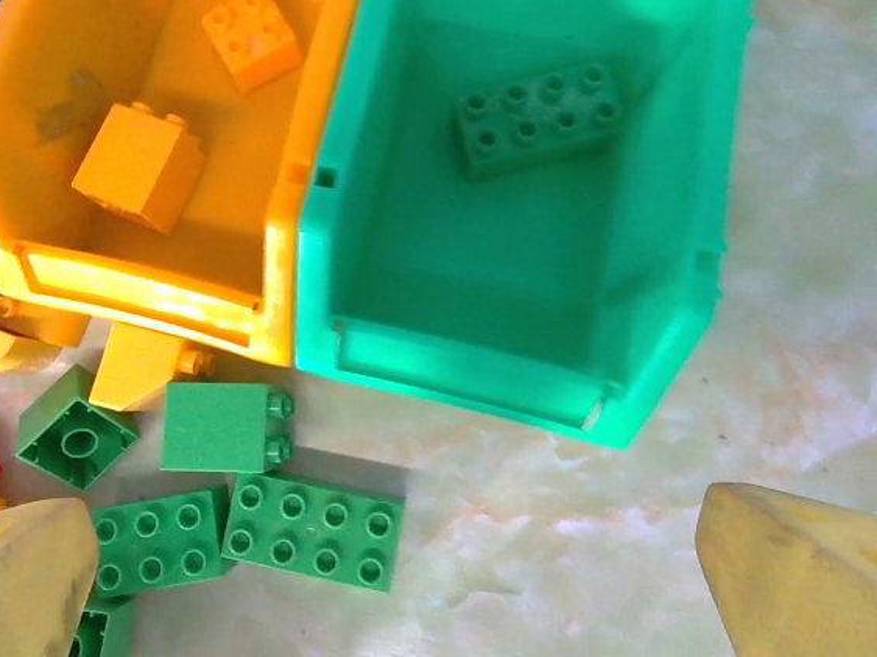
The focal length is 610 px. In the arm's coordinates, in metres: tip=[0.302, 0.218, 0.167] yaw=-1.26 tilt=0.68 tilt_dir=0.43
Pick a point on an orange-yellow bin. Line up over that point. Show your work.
Orange-yellow bin: at (95, 30)
Where the gripper would land: (431, 466)
Gap right in the image ≈ -0.124 m
Gap up in the image ≈ 0.171 m
Image right, in the arm's axes = (cos(yaw), sin(yaw)) = (cos(-1.26), sin(-1.26)) = (0.306, -0.952)
Image up, in the arm's axes = (-sin(yaw), cos(yaw)) = (0.952, 0.306)
Move = gap right × image right + gap up × image up = -0.124 × (0.306, -0.952) + 0.171 × (0.952, 0.306) = (0.125, 0.170) m
Target = tip + move = (0.302, 0.218) + (0.125, 0.170) = (0.427, 0.388) m
Length of the move = √(0.125² + 0.170²) = 0.211 m
Lined up to begin with (within 0.02 m)? 0.211 ≥ 0.02, so no
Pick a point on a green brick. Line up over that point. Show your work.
Green brick: at (301, 525)
Where the gripper would land: (431, 466)
Gap right in the image ≈ -0.047 m
Gap up in the image ≈ -0.019 m
Image right, in the arm's axes = (cos(yaw), sin(yaw)) = (cos(-1.26), sin(-1.26)) = (0.306, -0.952)
Image up, in the arm's axes = (-sin(yaw), cos(yaw)) = (0.952, 0.306)
Move = gap right × image right + gap up × image up = -0.047 × (0.306, -0.952) + (-0.019) × (0.952, 0.306) = (-0.032, 0.039) m
Target = tip + move = (0.302, 0.218) + (-0.032, 0.039) = (0.270, 0.257) m
Length of the move = √((-0.032)² + 0.039²) = 0.050 m
Lined up to begin with (within 0.02 m)? 0.050 ≥ 0.02, so no
